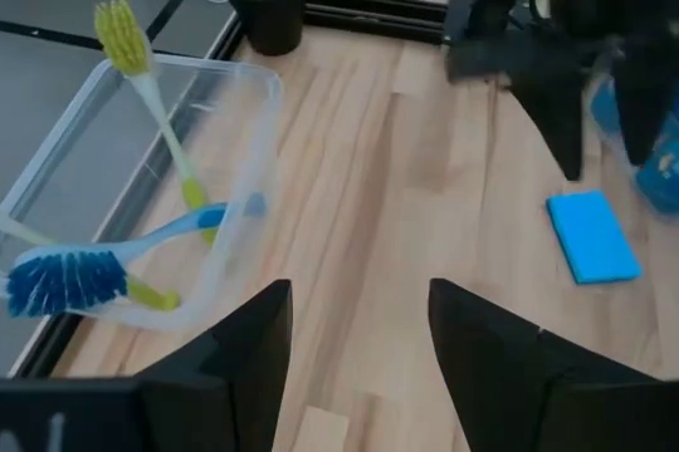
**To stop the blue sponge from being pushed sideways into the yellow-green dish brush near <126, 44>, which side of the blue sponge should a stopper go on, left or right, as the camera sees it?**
left

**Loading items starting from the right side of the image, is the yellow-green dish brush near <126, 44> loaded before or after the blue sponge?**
after

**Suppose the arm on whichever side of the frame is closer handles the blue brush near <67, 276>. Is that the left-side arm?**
yes

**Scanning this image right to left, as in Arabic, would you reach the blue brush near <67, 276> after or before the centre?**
after

